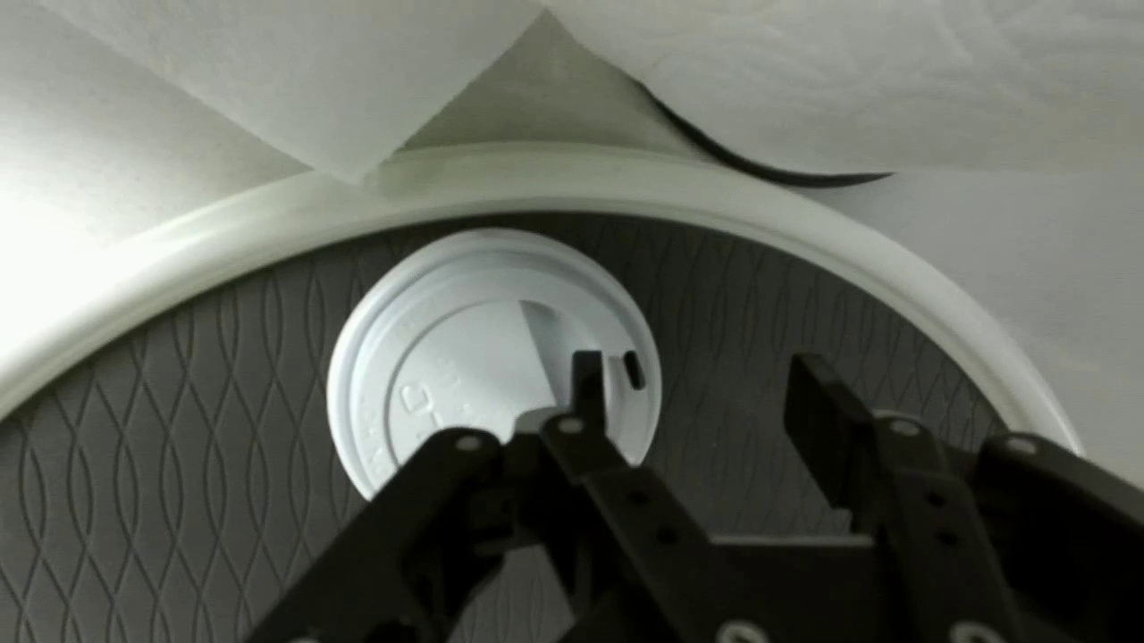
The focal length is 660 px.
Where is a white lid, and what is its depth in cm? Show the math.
Position in the image: (464, 358)
Opposite edges: (328, 377), (651, 333)
Size in pixels = sqrt((651 - 328)^2 + (377 - 333)^2) = 326 px
Real size ≈ 8.4 cm
Depth = focal length * real size / size in pixels = 660 * 8.4 / 326 = 17.0 cm
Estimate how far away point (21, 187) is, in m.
0.164
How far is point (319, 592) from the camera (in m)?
0.083
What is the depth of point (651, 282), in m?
0.188
